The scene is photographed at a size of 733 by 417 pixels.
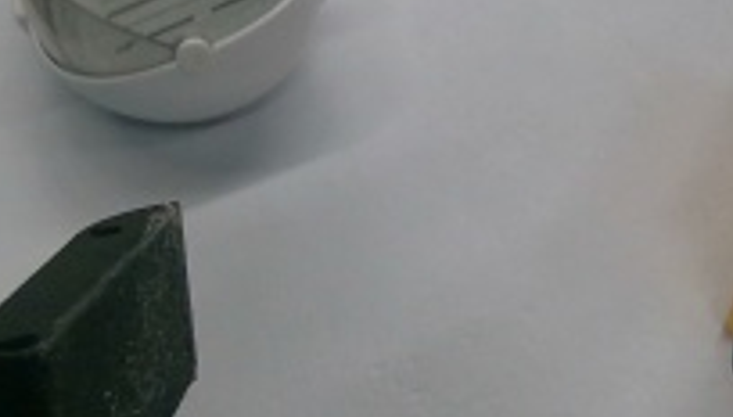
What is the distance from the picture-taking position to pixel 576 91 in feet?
0.90

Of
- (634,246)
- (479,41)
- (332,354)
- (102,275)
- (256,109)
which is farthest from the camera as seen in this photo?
(479,41)

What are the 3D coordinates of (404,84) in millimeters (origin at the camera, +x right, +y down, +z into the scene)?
(14, -42, 274)

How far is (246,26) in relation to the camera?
0.22m

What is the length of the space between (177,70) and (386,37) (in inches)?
3.73

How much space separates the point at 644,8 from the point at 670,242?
110mm

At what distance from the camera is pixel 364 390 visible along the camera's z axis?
0.20 m

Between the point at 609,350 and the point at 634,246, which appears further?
the point at 634,246

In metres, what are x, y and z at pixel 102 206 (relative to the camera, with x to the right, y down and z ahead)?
(-0.079, 0.000, 0.241)

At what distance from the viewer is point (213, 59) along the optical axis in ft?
0.71

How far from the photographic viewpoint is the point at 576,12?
29.8cm

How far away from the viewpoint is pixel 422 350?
0.695 feet

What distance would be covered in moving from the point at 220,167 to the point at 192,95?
0.03m

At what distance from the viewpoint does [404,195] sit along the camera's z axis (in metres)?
0.24

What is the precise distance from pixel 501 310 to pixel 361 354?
1.66 inches

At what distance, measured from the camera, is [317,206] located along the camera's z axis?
0.792 feet

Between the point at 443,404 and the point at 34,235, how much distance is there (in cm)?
12.9

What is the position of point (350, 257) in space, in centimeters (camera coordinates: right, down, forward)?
(-0.4, 1.5, 23.1)

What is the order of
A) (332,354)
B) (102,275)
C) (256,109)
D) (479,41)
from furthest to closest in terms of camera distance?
(479,41) → (256,109) → (332,354) → (102,275)

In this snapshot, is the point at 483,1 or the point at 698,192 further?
the point at 483,1

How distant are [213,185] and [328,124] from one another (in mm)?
43

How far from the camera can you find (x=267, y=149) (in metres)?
0.26

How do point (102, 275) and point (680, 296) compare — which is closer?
point (102, 275)
